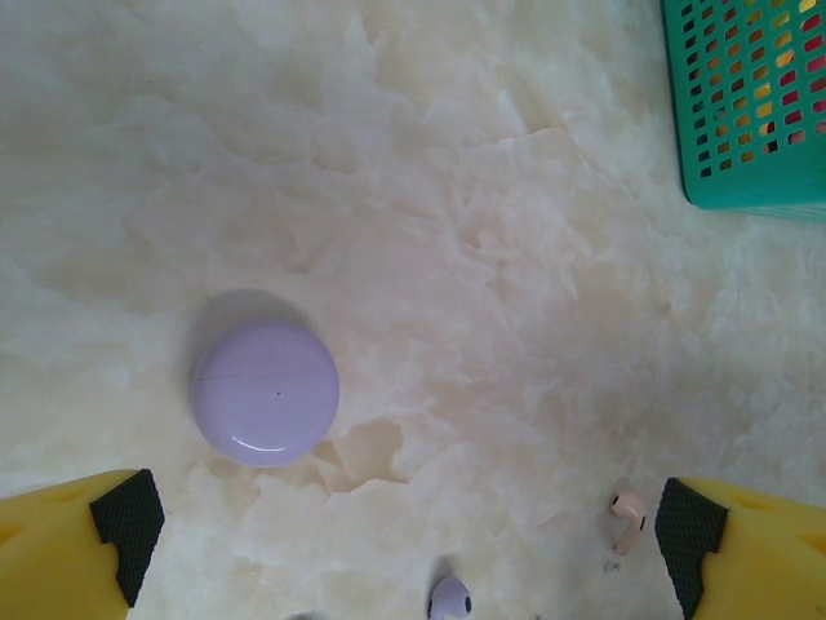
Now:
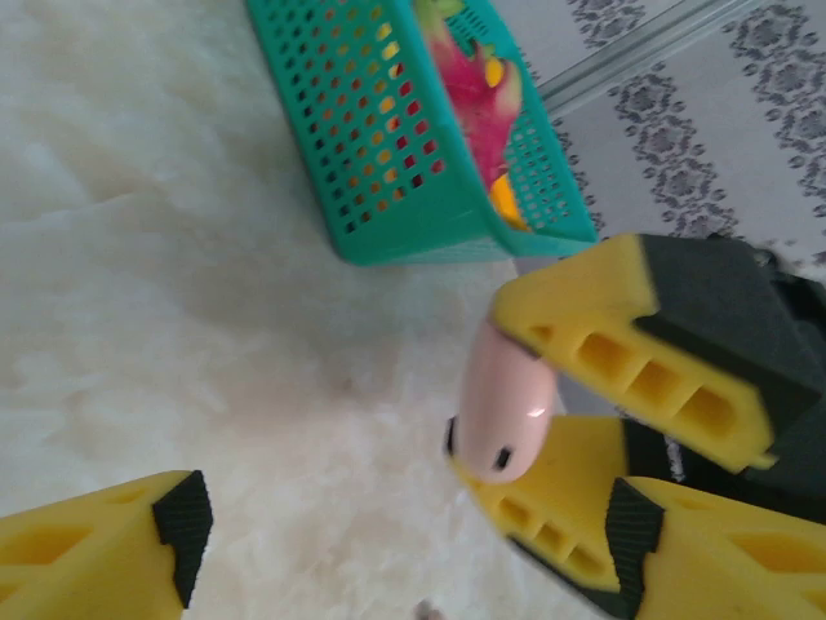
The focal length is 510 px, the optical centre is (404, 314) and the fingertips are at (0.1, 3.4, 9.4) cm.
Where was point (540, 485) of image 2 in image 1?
out of view
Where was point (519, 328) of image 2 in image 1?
out of view
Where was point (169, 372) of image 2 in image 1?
[550, 261]
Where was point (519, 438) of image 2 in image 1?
out of view
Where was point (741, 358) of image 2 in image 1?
out of view
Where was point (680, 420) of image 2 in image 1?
out of view
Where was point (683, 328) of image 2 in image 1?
out of view
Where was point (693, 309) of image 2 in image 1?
out of view
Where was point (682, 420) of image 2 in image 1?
out of view
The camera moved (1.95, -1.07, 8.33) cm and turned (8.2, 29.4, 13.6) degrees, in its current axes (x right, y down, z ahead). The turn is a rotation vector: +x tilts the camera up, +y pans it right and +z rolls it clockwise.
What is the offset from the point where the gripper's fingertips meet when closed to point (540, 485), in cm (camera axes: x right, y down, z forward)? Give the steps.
Same point in image 1: out of view, so can't triangulate
Depth by eye ≈ 15.3 cm
Right of the camera = (x - centre x) × depth / focal length = (540 - 404) × 15.3 / 510 = 4.1 cm
Down from the camera = (y - centre y) × depth / focal length = (485 - 314) × 15.3 / 510 = 5.1 cm
Offset = (right, down, depth) - fingertips = (4.1, 5.1, 15.3) - (0.1, 3.4, 9.4) = (4.0, 1.7, 5.9) cm
Between the fingers? no
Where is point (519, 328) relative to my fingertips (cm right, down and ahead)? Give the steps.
Same point in image 1: out of view, so can't triangulate
Depth by eye ≈ 12.1 cm
Right of the camera = (x - centre x) × depth / focal length = (519 - 404) × 12.1 / 510 = 2.7 cm
Down from the camera = (y - centre y) × depth / focal length = (328 - 314) × 12.1 / 510 = 0.3 cm
Offset = (right, down, depth) - fingertips = (2.7, 0.3, 12.1) - (0.1, 3.4, 9.4) = (2.6, -3.1, 2.7) cm
Between the fingers? no
